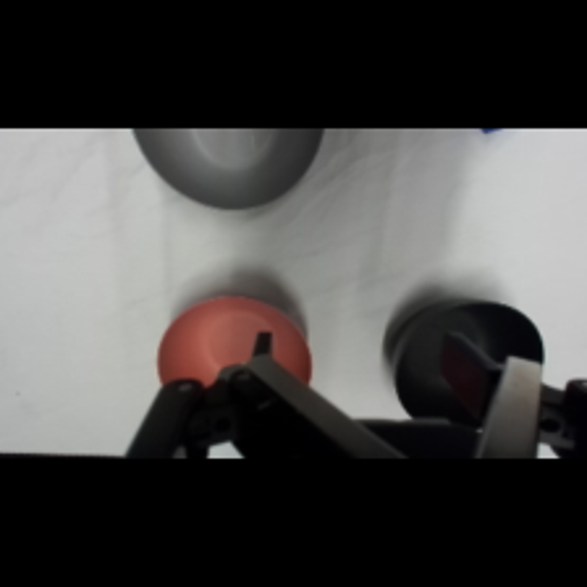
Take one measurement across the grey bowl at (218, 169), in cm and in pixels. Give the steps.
True size ≈ 14.2 cm
Edges: (155, 169), (307, 169)
Apparent size = 307 - 155 = 152 px
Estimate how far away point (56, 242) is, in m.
0.37
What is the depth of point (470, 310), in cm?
40.7
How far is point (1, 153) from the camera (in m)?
0.34
